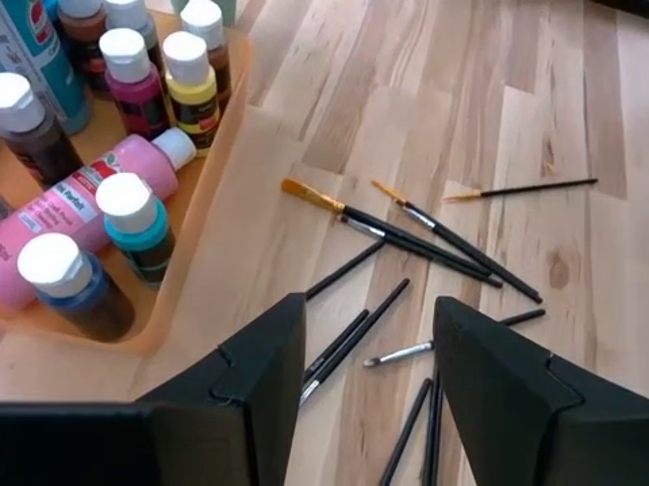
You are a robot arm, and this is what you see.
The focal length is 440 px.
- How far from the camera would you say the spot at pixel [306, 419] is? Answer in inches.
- I'd estimate 11.3 inches.
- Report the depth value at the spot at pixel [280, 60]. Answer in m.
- 0.429 meters from the camera.
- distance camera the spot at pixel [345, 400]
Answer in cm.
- That's 29.5 centimeters.
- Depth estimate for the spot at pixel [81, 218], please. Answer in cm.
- Maybe 27.9 centimeters.
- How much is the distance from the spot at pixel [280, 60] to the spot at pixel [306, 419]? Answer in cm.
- Around 32.9 centimeters, point to point.
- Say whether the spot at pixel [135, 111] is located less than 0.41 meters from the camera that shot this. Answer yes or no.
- Yes
